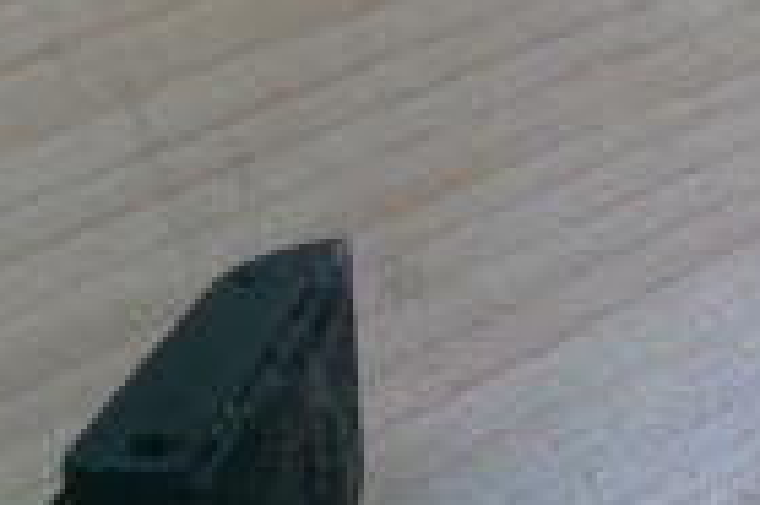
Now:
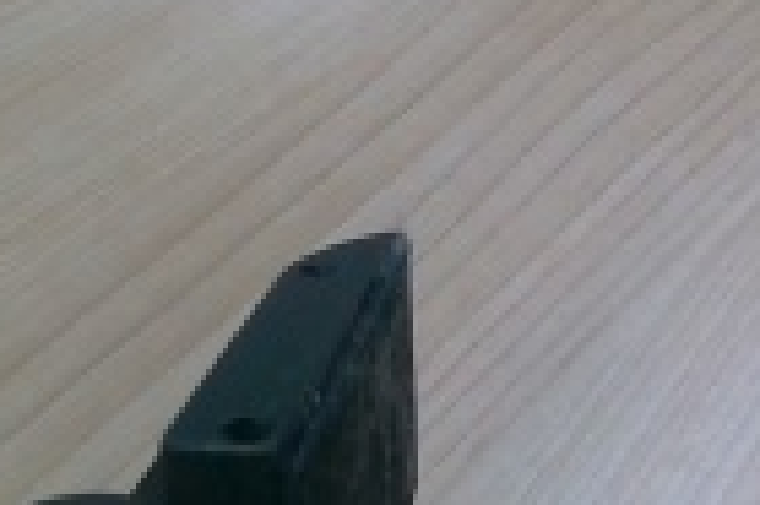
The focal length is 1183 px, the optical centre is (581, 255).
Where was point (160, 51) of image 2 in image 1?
out of view
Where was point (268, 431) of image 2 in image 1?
on the gripper
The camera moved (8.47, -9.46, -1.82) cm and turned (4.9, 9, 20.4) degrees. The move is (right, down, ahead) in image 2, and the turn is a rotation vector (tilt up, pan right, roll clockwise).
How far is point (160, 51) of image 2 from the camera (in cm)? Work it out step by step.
Same point in image 1: out of view, so can't triangulate
Depth ≈ 25.7 cm
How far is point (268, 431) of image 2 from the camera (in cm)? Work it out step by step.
Same point in image 1: it moves with the camera, so can't triangulate
Depth ≈ 7.2 cm
